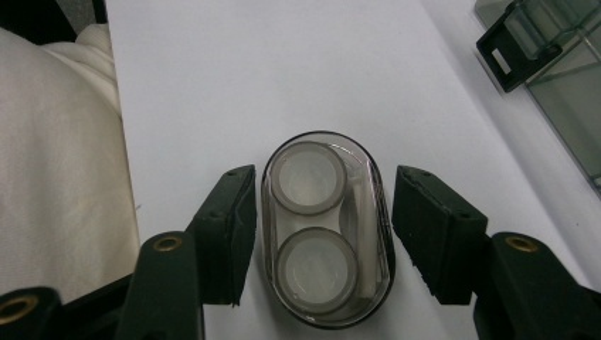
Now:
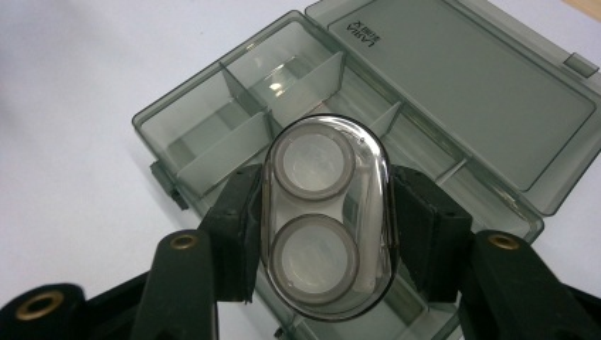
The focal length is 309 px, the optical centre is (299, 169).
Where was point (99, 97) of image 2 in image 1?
out of view
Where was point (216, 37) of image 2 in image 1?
out of view
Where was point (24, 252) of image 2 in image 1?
[265, 72]
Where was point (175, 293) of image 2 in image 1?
on the gripper
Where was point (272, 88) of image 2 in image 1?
out of view
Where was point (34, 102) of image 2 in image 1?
out of view
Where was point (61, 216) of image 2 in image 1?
[318, 45]
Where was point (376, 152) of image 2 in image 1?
moved
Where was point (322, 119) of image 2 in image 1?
moved
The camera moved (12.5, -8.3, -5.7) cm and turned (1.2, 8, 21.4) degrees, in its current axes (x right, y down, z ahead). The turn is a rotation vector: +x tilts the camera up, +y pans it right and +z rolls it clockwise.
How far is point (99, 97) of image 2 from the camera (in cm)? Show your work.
Same point in image 1: out of view, so can't triangulate
Depth by eye ≈ 23.5 cm
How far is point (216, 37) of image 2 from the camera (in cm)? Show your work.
Same point in image 1: out of view, so can't triangulate
Depth by eye ≈ 25.2 cm
